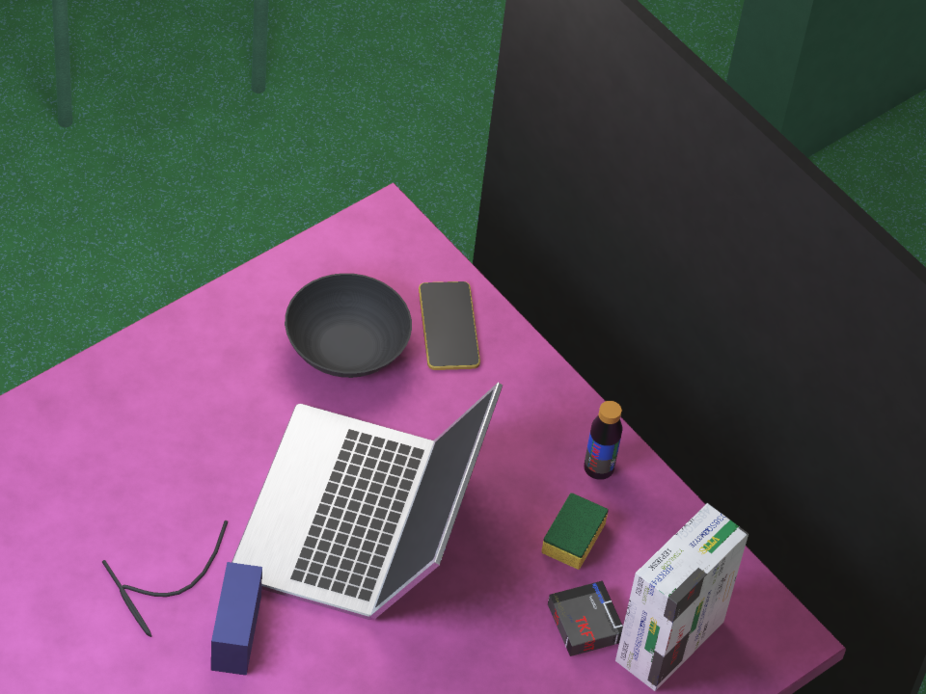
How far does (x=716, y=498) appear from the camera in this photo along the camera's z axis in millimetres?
4384

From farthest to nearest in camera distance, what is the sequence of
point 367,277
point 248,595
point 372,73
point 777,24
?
1. point 372,73
2. point 777,24
3. point 367,277
4. point 248,595

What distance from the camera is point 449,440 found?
393.8cm

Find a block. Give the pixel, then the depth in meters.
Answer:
(236, 618), 3.741 meters

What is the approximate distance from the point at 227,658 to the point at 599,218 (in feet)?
3.100

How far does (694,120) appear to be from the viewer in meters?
3.934

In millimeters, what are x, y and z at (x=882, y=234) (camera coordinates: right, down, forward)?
(543, -146, 3721)

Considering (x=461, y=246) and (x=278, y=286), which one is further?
(x=461, y=246)

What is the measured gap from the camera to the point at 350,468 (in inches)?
156.42

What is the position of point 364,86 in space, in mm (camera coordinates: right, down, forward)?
(-193, -508, 5593)

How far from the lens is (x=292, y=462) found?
3.974 meters

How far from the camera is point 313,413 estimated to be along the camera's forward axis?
402.6 centimetres

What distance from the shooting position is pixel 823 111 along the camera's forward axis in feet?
17.940

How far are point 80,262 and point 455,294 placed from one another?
4.239ft

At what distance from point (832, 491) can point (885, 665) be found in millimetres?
298

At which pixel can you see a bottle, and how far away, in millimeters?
(604,441), 3940 millimeters

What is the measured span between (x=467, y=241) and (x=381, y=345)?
1.279 meters

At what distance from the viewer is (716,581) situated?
372.5 centimetres

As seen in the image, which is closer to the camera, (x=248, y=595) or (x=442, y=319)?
(x=248, y=595)
